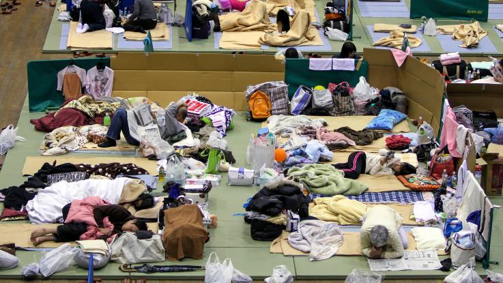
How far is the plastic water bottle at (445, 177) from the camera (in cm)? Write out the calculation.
Edges: (444, 169), (444, 185)
Actual span ≈ 24.7 cm
Span in the image = 185 - 169 = 16 px
Focal length ≈ 1050 px
Distance = focal length · actual span / span in the image = 1050 · 24.7 / 16 = 1620.9 cm
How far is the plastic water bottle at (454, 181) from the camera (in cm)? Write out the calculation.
Edges: (454, 171), (454, 188)
Actual span ≈ 26.0 cm
Span in the image = 188 - 171 = 17 px
Distance = focal length · actual span / span in the image = 1050 · 26.0 / 17 = 1605.9 cm
